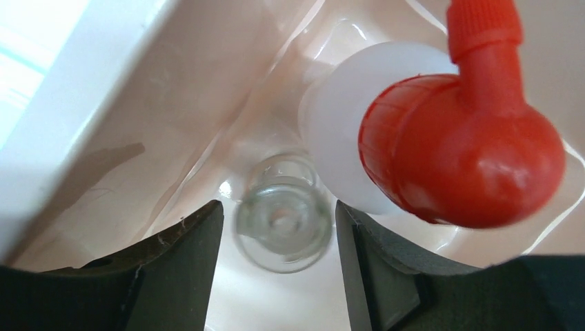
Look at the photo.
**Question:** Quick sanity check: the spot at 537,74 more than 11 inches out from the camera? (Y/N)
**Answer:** N

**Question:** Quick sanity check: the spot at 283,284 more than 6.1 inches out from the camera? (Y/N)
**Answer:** Y

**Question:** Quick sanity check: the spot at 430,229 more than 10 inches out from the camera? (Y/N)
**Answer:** N

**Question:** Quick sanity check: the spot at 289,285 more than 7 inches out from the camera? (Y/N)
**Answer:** Y

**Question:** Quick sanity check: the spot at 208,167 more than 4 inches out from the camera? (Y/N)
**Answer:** Y

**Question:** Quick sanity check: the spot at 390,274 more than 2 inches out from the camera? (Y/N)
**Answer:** Y

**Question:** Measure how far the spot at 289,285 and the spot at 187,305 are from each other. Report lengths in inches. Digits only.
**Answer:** 5.4

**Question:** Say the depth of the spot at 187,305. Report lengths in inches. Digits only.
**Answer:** 3.8

